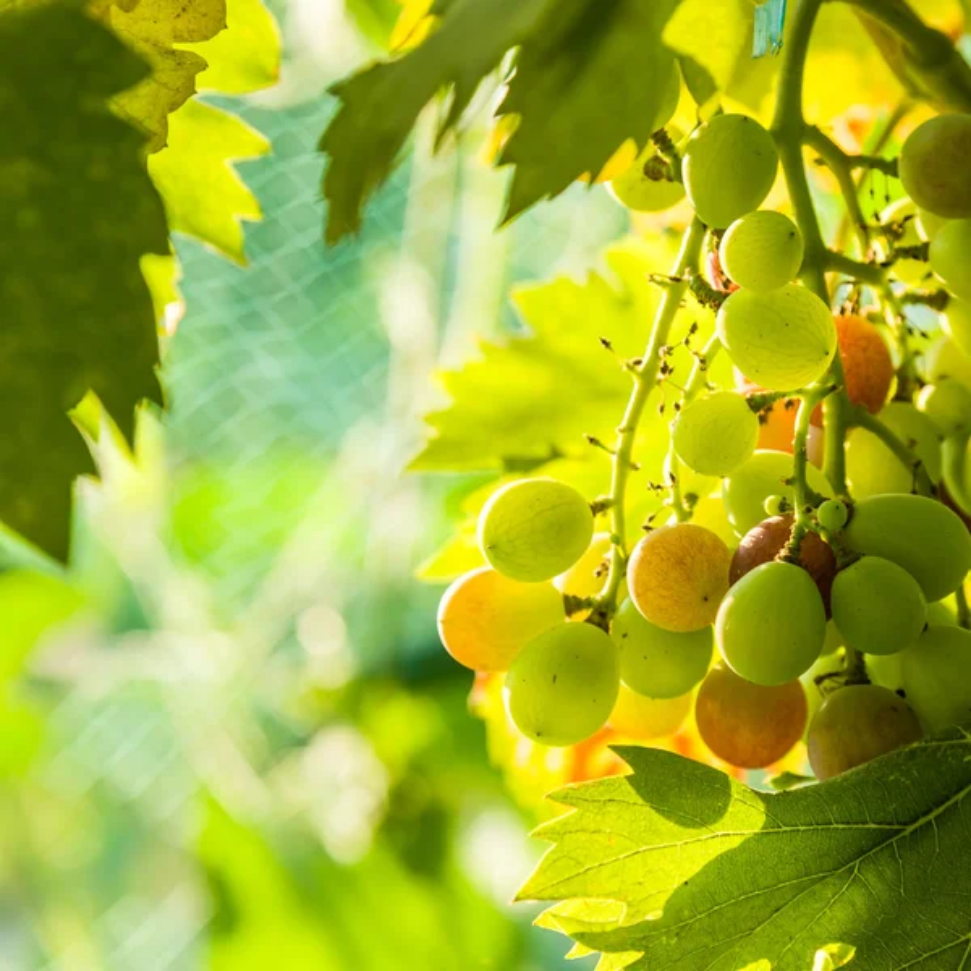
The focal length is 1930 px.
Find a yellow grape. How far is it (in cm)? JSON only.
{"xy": [496, 617], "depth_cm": 31.3}
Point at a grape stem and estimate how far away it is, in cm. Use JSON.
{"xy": [636, 410], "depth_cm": 31.3}
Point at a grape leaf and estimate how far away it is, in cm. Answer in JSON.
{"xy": [551, 369], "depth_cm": 39.6}
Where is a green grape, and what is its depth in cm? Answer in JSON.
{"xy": [563, 685], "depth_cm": 29.7}
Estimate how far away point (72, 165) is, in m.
0.25
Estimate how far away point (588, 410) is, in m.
0.39
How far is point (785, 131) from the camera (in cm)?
30.1
